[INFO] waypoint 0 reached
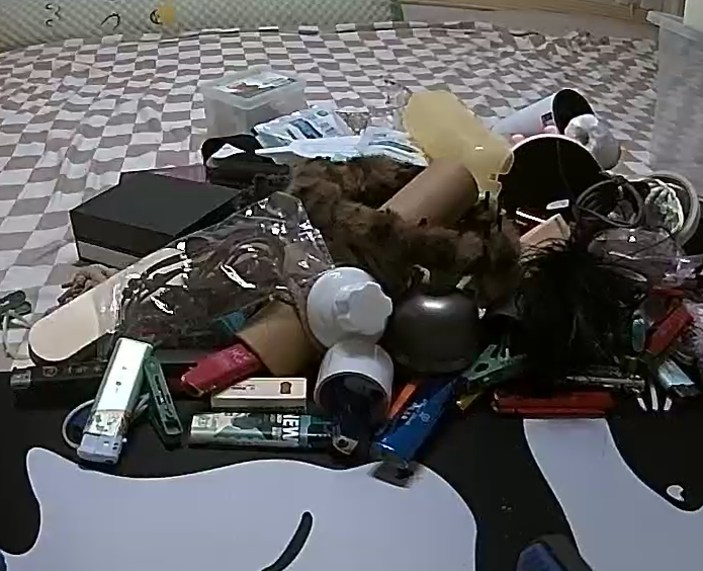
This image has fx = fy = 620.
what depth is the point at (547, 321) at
369 mm.
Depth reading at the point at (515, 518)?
295 mm.
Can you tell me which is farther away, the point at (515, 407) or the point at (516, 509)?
The point at (515, 407).
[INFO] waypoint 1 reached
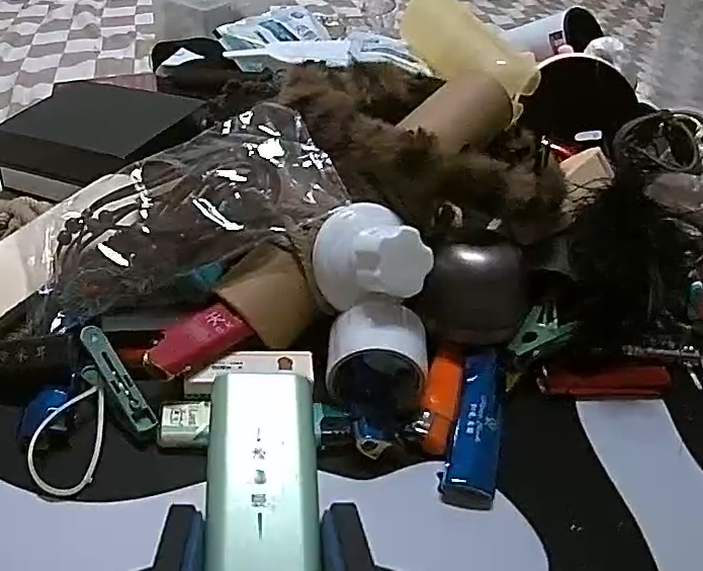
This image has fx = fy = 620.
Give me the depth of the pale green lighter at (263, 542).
109 mm.
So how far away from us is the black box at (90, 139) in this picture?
341 mm.
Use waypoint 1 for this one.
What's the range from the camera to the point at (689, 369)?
328 mm.
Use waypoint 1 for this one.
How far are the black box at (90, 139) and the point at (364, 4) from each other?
534 mm.
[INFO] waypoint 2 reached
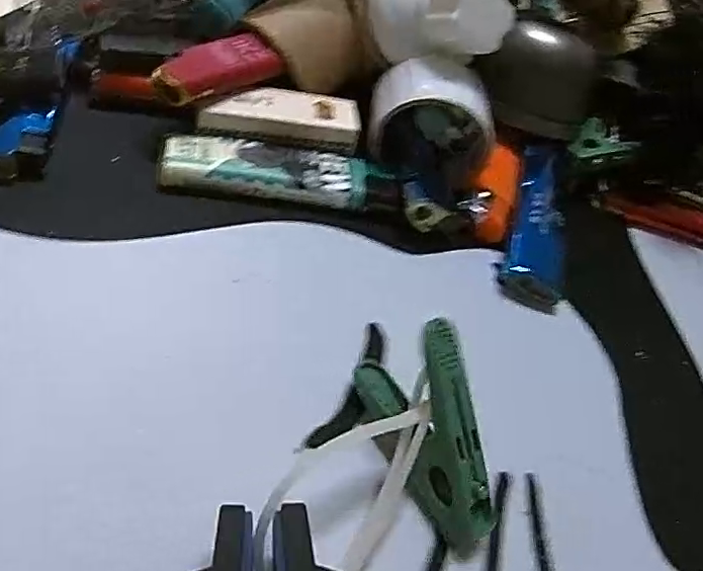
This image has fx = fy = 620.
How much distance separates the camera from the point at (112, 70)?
204 mm.
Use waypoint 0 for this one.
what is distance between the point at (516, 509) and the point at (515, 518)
7 mm.
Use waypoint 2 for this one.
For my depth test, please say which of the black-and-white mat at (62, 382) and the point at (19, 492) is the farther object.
The black-and-white mat at (62, 382).
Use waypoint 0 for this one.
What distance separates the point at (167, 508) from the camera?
286 mm.
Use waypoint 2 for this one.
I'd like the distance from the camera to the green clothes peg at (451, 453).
141 mm.
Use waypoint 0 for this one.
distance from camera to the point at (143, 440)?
325 mm.
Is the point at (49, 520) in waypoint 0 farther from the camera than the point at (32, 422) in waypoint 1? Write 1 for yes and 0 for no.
1
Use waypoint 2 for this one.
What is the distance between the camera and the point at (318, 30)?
216 mm.
